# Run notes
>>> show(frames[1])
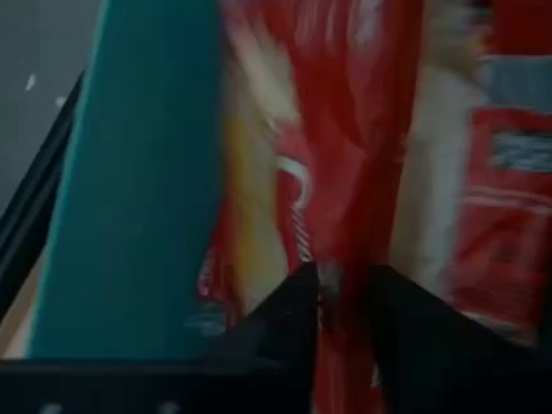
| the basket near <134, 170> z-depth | 0.166 meters. |
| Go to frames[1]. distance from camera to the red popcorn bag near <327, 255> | 0.099 meters. |
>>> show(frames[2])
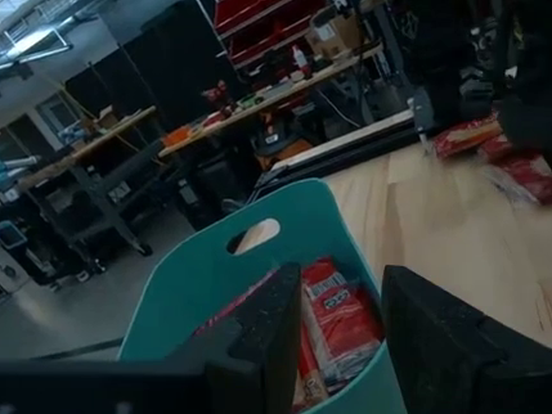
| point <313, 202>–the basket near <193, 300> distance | 0.152 meters. |
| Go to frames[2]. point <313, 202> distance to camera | 0.412 meters. |
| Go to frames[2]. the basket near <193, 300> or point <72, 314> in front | The basket near <193, 300>. |
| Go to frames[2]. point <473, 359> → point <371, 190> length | 0.555 meters. |
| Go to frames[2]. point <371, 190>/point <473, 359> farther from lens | Point <371, 190>. |
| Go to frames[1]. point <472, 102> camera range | 0.170 meters. |
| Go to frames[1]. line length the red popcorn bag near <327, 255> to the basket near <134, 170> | 0.098 meters. |
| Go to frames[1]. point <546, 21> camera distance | 0.167 meters. |
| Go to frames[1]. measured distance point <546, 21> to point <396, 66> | 0.117 meters. |
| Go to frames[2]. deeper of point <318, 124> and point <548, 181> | Point <318, 124>. |
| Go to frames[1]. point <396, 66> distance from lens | 0.100 meters. |
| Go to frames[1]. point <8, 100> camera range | 1.474 meters. |
